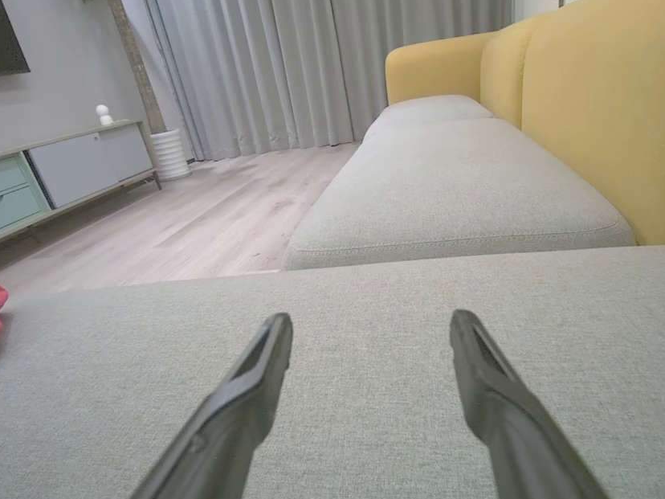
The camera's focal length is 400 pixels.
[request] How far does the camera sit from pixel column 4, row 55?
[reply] The z-distance from the camera to pixel column 4, row 55 is 236 cm.
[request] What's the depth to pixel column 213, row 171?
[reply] Along the camera's viewing axis, pixel column 213, row 171 is 354 cm out.
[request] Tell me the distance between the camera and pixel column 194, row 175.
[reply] The camera sees pixel column 194, row 175 at a depth of 346 cm.
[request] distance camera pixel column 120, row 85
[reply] The distance between the camera and pixel column 120, row 85 comes out to 326 cm.
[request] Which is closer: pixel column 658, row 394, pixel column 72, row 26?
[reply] From the camera's viewpoint, the closer of pixel column 658, row 394 and pixel column 72, row 26 is pixel column 658, row 394.
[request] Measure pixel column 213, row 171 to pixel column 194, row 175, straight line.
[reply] Going straight from pixel column 213, row 171 to pixel column 194, row 175 covers 16 cm.
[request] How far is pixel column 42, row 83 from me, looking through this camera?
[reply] The distance between the camera and pixel column 42, row 83 comes out to 266 cm.
